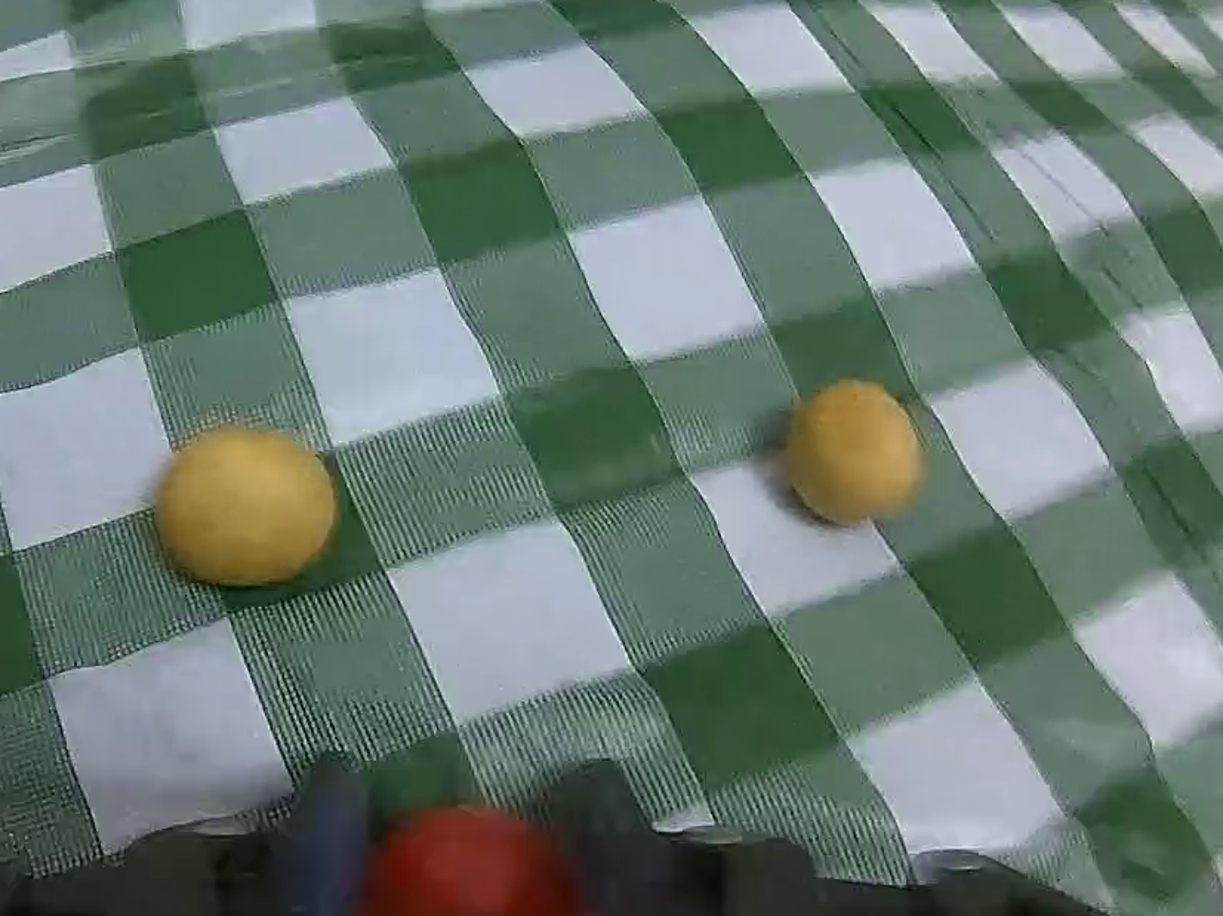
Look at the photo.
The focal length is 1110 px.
Q: How wide does the small yellow fruit near column 246, row 508 measure? I need it in inches.
A: Roughly 1.1 in
Q: distance from camera to the small yellow fruit near column 246, row 508? I need it in inches.
A: Roughly 6.6 in
